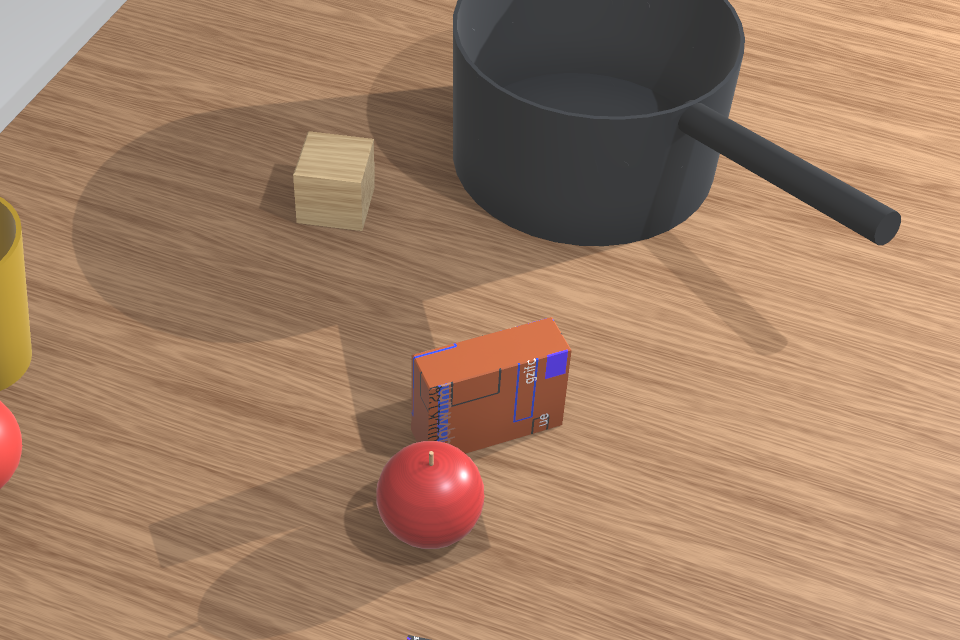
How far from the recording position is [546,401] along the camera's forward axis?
88.9 centimetres

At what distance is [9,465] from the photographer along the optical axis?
0.839 metres

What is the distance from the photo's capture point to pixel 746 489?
886mm

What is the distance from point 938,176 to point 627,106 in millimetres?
236

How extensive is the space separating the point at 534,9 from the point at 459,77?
0.133 meters

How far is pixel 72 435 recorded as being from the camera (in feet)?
2.934

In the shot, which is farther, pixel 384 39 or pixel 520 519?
pixel 384 39

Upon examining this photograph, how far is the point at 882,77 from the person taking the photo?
3.840ft

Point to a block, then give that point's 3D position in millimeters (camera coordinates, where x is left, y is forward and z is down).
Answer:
(334, 181), at (98, 995, -93)

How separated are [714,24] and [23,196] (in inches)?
19.87

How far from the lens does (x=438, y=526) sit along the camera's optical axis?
31.99 inches

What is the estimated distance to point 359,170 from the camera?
1.000 metres

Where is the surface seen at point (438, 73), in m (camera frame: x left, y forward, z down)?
(0.032, 1.152, -0.193)

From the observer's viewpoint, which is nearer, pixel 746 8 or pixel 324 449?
pixel 324 449

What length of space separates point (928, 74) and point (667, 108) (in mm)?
222

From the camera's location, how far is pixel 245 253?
3.305 ft

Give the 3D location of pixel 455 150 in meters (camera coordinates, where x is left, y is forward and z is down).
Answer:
(0.018, 1.062, -0.122)

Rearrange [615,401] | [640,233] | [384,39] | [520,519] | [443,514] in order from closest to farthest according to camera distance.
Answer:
[443,514]
[520,519]
[615,401]
[640,233]
[384,39]
